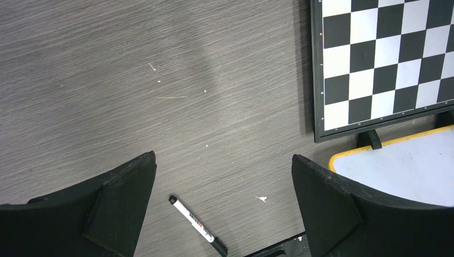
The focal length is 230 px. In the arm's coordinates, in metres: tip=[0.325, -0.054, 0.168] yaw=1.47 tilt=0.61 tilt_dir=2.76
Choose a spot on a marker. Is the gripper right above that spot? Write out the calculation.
Marker: at (213, 240)
Spot straight below the gripper: (202, 110)
Gap right in the image ≈ 0.011 m
Gap up in the image ≈ -0.205 m
Image right, in the arm's axes = (cos(yaw), sin(yaw)) = (cos(1.47), sin(1.47)) = (0.101, 0.995)
Image up, in the arm's axes = (-sin(yaw), cos(yaw)) = (-0.995, 0.101)
Move = gap right · image right + gap up · image up = 0.011 · (0.101, 0.995) + (-0.205) · (-0.995, 0.101) = (0.205, -0.010) m
Target = tip + move = (0.325, -0.054) + (0.205, -0.010) = (0.530, -0.064) m
Distance to move = √(0.205² + (-0.010)²) = 0.205 m
Lined up (within 0.02 m)? 0.205 ≥ 0.02, so no
